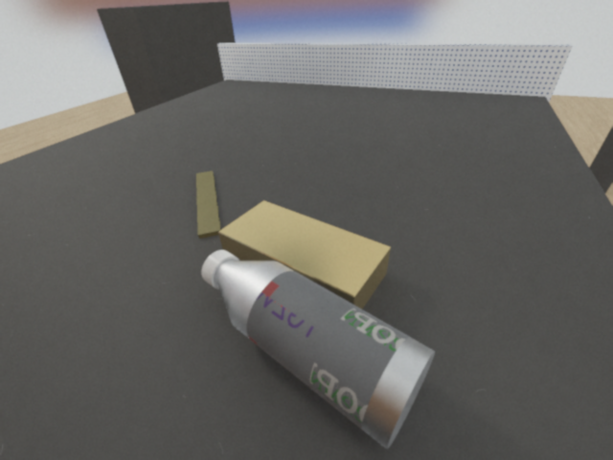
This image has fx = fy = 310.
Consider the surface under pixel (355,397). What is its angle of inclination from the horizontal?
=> 60°.
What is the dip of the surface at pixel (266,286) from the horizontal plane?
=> 12°.
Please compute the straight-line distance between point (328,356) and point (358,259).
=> 102 mm.
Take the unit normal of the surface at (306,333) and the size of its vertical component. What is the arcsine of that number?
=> 57°.
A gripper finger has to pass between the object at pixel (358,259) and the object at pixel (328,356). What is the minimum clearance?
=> 6 mm.
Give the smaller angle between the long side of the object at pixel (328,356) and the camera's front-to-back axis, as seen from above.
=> 49°.
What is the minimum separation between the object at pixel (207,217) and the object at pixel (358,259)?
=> 33 mm.
